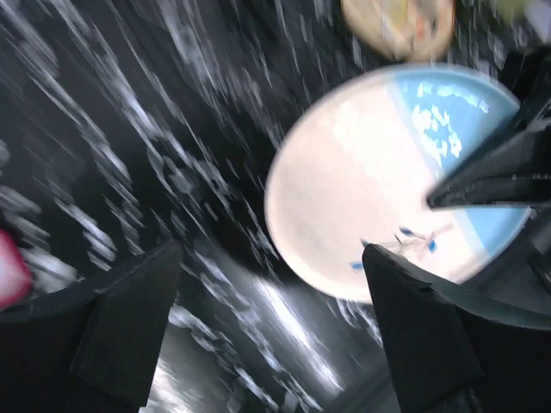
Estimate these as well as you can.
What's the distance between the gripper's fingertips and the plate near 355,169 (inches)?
5.7 in.
